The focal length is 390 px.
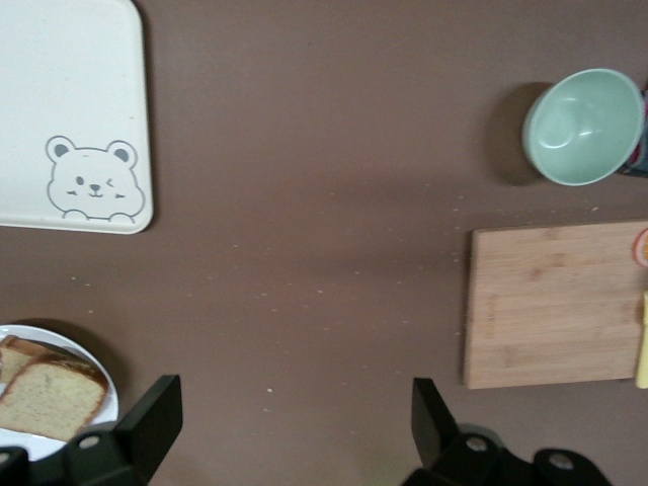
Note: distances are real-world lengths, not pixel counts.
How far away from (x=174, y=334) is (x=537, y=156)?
0.517 meters

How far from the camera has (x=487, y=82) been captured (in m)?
0.448

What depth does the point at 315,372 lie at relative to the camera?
56.2 cm

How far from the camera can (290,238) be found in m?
0.500

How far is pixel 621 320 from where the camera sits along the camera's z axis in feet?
1.740

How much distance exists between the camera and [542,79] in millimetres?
448

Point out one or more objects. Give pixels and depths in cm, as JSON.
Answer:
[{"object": "plate", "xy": [62, 339], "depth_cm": 51.0}]

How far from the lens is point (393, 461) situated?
616 millimetres

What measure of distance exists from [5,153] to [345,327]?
469 millimetres

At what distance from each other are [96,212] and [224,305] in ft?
0.644

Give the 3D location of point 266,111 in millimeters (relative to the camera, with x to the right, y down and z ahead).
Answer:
(-69, -154, 453)

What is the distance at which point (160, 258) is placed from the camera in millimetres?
506

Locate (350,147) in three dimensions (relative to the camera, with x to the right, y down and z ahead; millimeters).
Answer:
(29, -116, 467)

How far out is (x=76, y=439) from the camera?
0.105 meters

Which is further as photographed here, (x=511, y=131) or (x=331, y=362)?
(x=331, y=362)

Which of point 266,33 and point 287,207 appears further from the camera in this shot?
point 287,207

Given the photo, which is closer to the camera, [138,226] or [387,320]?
[138,226]

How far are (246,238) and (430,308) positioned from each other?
264mm
